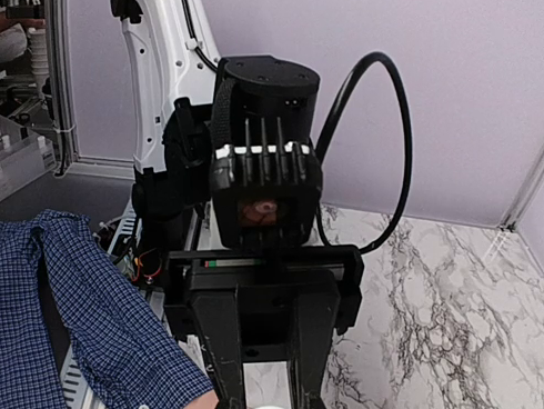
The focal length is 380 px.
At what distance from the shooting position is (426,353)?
0.484 m

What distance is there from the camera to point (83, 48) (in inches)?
23.59

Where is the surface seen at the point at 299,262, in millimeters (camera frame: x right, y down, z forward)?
(13, 29, 188)

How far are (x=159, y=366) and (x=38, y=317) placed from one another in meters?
0.183

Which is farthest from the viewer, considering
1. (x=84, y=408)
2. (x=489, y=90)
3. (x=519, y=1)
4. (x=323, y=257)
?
(x=489, y=90)

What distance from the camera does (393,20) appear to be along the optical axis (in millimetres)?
587

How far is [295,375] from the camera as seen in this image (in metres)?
0.148

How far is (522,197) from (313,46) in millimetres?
610

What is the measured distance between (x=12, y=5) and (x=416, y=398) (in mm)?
1074

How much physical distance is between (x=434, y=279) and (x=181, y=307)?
1.799 ft

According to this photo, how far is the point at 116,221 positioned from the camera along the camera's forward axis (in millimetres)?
604

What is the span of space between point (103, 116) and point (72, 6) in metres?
0.223

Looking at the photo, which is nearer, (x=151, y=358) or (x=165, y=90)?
(x=165, y=90)

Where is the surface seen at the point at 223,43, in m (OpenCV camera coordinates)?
(-0.081, -0.274, 0.613)

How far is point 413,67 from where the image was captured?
636mm

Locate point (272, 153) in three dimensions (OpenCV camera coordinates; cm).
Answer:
(0.0, -1.6, 12.2)

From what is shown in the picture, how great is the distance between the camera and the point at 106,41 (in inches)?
23.47

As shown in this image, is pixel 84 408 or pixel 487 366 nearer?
pixel 84 408

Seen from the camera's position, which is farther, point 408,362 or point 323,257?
point 408,362

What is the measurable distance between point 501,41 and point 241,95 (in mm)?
650

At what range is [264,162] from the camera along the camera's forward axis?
4.70 inches

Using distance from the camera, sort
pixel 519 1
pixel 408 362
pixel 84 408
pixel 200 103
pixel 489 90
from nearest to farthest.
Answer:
pixel 200 103
pixel 84 408
pixel 408 362
pixel 519 1
pixel 489 90

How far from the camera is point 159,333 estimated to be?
0.392 m
